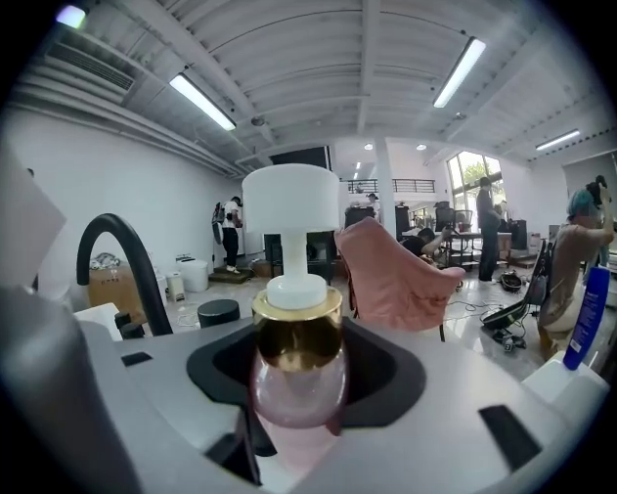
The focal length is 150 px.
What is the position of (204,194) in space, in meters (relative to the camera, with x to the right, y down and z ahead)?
(-2.374, -1.205, 2.867)

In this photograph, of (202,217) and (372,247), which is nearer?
(372,247)

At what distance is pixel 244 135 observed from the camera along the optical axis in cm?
237.4

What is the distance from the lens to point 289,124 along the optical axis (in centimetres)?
225.8

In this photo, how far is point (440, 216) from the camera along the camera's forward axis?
2519 mm

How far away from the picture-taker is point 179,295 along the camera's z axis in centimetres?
168.4

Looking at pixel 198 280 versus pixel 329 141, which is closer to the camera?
pixel 198 280

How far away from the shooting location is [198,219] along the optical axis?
2.717m

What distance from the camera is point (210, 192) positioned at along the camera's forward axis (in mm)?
3030

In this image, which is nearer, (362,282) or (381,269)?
(381,269)

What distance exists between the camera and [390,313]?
2.096 ft

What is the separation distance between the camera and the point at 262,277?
2.942 meters

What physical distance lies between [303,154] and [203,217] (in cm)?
266.6

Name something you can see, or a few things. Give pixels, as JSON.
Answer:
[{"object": "pink pump bottle", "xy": [298, 376]}]

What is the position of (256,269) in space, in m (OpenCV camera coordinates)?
(-1.084, 0.471, 2.971)

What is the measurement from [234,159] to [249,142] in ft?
2.393

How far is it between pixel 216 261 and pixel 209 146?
2624 millimetres

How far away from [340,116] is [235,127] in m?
1.789
